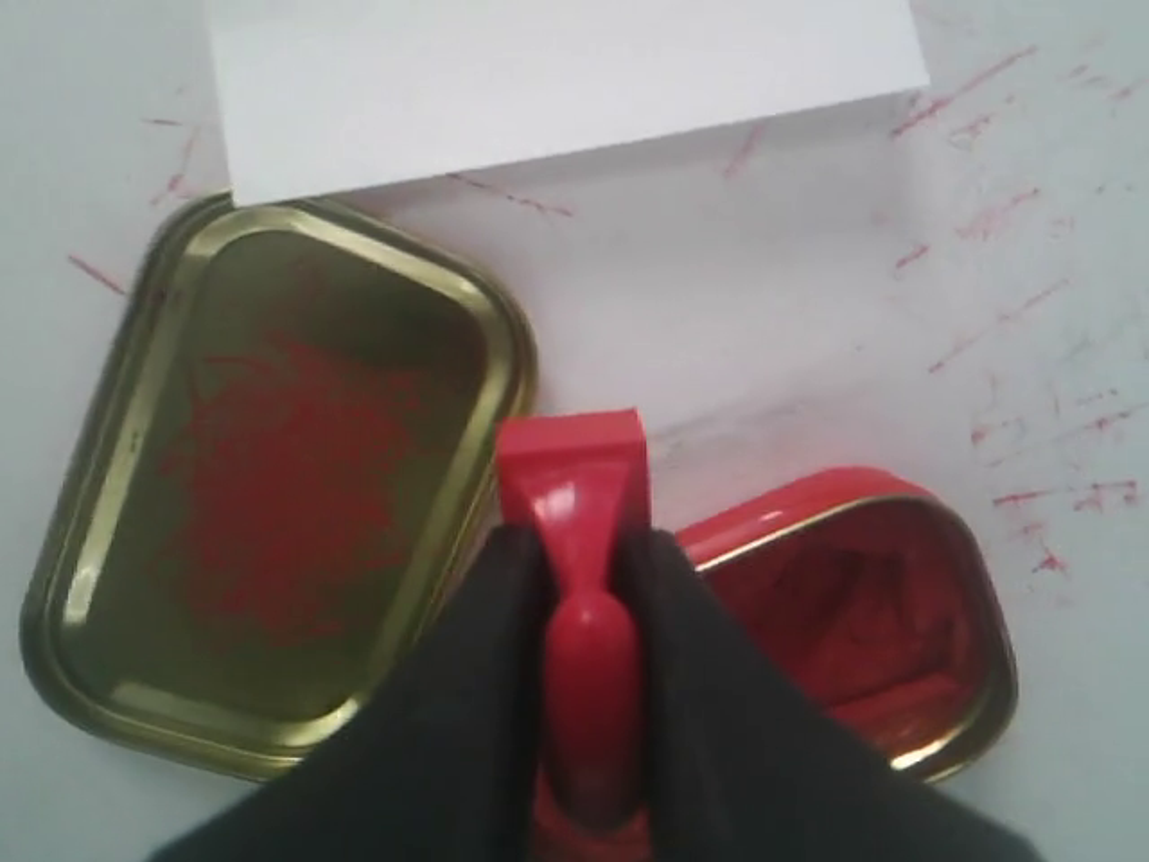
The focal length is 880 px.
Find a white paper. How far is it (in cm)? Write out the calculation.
Position in the image: (345, 94)
Endpoints: (221, 101), (844, 101)
Size in the image = 844 - 221 = 623 px
Physical size ≈ 13.7 cm
Distance = focal length * physical size / size in the image = 880 * 13.7 / 623 = 19.4 cm
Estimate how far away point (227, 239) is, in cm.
19.2
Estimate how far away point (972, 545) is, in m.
0.209
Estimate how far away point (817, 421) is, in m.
0.221
